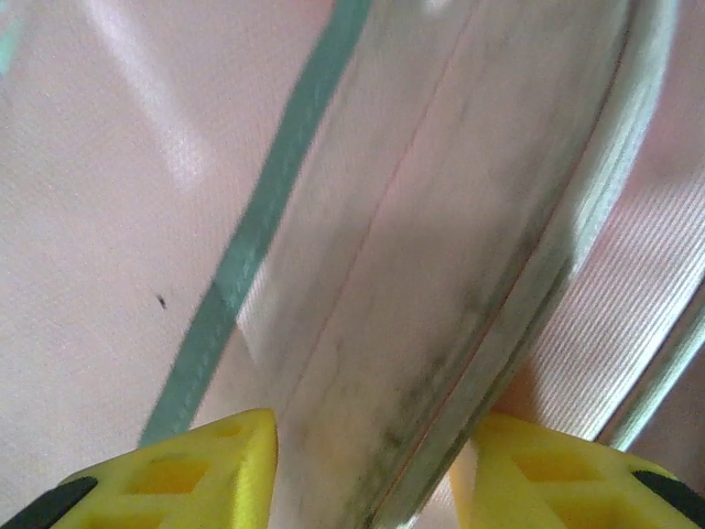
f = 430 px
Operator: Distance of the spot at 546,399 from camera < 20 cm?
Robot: Yes
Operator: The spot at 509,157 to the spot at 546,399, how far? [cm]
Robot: Estimated: 5.1 cm.
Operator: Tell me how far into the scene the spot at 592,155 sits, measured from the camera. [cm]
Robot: Roughly 6.7 cm.
